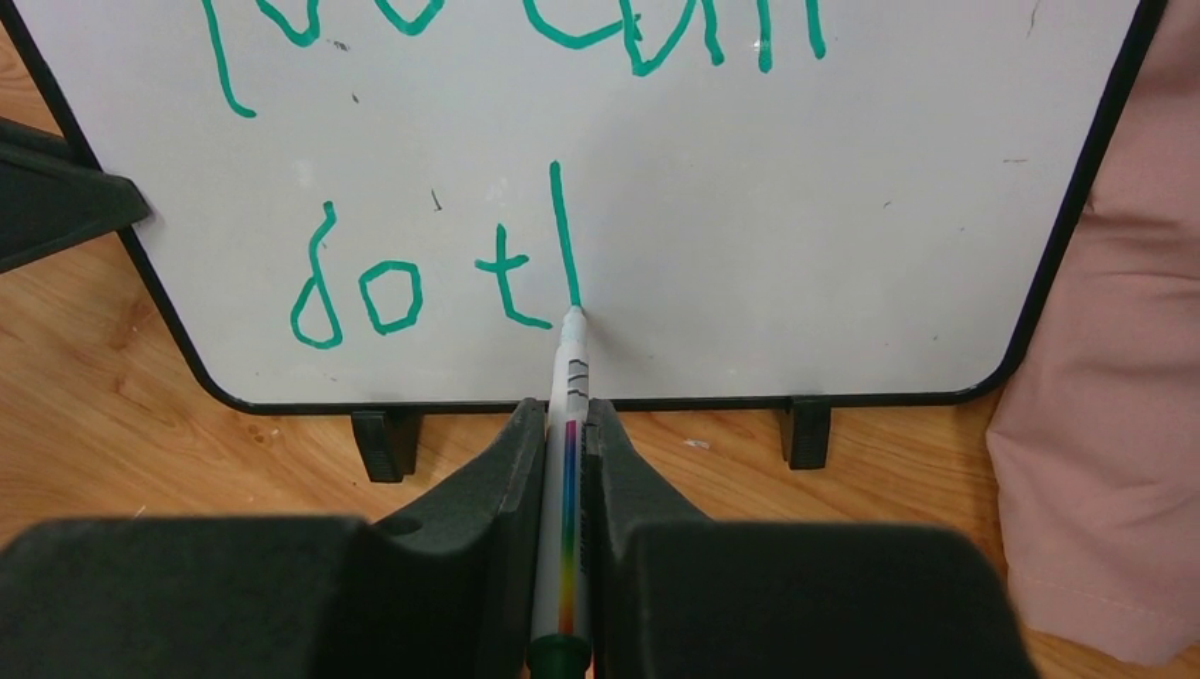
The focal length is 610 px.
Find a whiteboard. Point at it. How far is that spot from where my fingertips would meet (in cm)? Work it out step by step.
Where the fingertips would meet: at (569, 417), depth: about 14.9 cm
Whiteboard: at (793, 161), depth: about 17.3 cm
Forward = object depth - fingertip depth = 17.3 - 14.9 = 2.4 cm
Right of the fingertips: about 6.3 cm
Down from the fingertips: about -6.9 cm
Distance = sqrt(forward^2 + right^2 + down^2) = sqrt(2.4^2 + 6.3^2 + (-6.9)^2) = 9.6 cm
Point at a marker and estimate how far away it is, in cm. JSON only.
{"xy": [561, 630], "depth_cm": 8.5}
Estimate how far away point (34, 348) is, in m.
0.280
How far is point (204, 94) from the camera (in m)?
0.173
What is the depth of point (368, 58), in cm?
16.6
